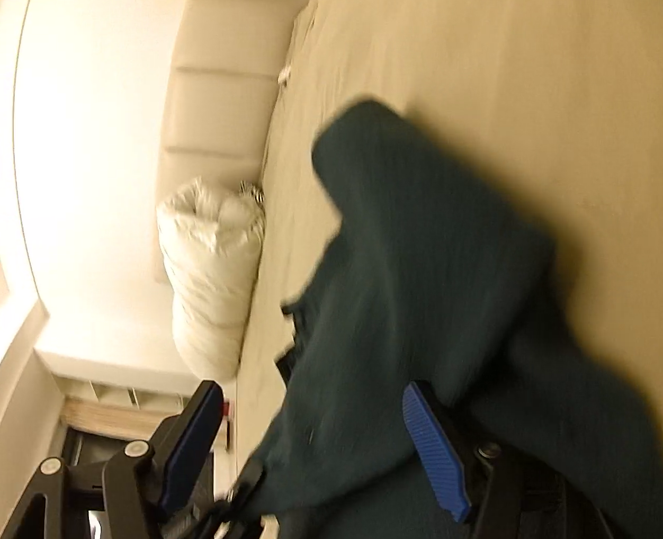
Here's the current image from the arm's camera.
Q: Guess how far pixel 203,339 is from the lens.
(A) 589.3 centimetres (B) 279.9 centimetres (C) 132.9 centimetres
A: C
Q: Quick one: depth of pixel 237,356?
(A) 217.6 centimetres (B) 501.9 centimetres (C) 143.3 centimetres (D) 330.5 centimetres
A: C
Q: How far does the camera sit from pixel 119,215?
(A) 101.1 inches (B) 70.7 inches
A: B
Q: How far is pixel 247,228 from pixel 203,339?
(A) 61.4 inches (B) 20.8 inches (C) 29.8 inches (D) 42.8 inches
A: B
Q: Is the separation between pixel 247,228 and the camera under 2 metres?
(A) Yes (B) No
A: A
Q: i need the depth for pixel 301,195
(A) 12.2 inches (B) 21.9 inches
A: B
